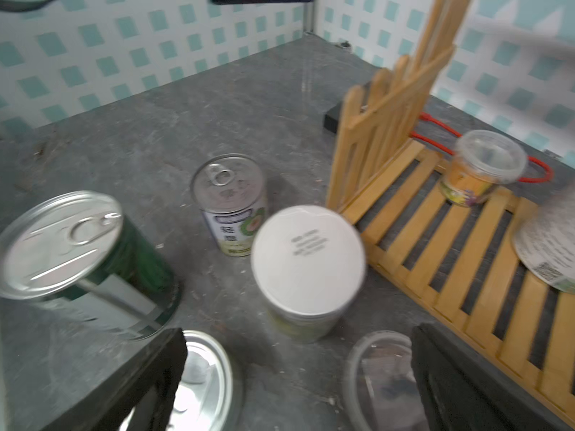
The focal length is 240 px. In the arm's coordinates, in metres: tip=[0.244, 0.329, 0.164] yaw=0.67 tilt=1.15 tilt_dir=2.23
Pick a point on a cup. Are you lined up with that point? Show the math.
Cup: at (379, 369)
Where the gripper would land if lowered straight down: (293, 388)
Offset right in the picture ≈ 0.061 m
Offset up in the picture ≈ 0.006 m
Picture right, in the arm's axes = (cos(yaw), sin(yaw)) = (cos(0.67), sin(0.67)) = (0.784, 0.621)
Picture up, in the arm's axes = (-sin(yaw), cos(yaw)) = (-0.621, 0.784)
Move = offset right × picture right + offset up × picture up = 0.061 × (0.784, 0.621) + 0.006 × (-0.621, 0.784) = (0.044, 0.043) m
Target = tip + move = (0.244, 0.329) + (0.044, 0.043) = (0.288, 0.372) m
Length of the move = √(0.044² + 0.043²) = 0.062 m
Lined up (within 0.02 m)? 0.062 ≥ 0.02, so no
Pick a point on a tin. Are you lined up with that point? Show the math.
Tin: at (207, 381)
Where the gripper would land if lowered straight down: (293, 388)
Offset right in the picture ≈ -0.061 m
Offset up in the picture ≈ -0.001 m
Picture right, in the arm's axes = (cos(yaw), sin(yaw)) = (cos(0.67), sin(0.67)) = (0.784, 0.621)
Picture up, in the arm's axes = (-sin(yaw), cos(yaw)) = (-0.621, 0.784)
Move = offset right × picture right + offset up × picture up = -0.061 × (0.784, 0.621) + (-0.001) × (-0.621, 0.784) = (-0.047, -0.039) m
Target = tip + move = (0.244, 0.329) + (-0.047, -0.039) = (0.197, 0.290) m
Length of the move = √((-0.047)² + (-0.039)²) = 0.061 m
Lined up (within 0.02 m)? 0.061 ≥ 0.02, so no
